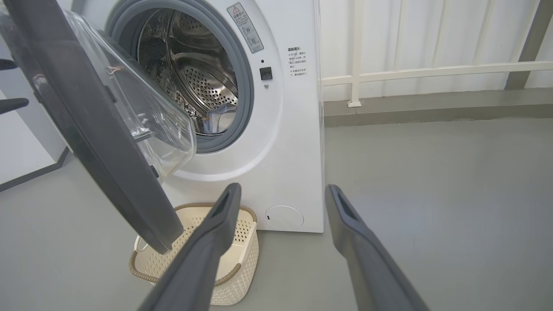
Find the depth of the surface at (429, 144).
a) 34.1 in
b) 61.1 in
a)
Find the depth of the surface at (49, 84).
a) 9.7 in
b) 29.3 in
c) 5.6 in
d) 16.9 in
c)
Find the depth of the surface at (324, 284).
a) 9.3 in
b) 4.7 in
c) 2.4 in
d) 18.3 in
d)
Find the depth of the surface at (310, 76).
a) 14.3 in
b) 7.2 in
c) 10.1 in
a)
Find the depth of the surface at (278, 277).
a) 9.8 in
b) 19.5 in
b)
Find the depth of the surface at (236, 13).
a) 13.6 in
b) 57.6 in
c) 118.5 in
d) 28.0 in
a)
